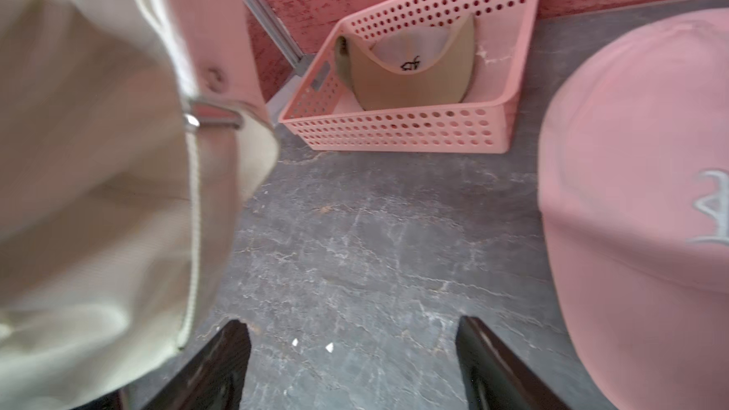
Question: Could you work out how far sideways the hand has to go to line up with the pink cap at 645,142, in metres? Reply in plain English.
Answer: Roughly 0.175m right for the pink cap at 645,142.

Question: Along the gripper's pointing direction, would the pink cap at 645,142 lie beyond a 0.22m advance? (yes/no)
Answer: no

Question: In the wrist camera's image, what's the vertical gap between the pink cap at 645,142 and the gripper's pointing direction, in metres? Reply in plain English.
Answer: Shift 0.031m up to line up.

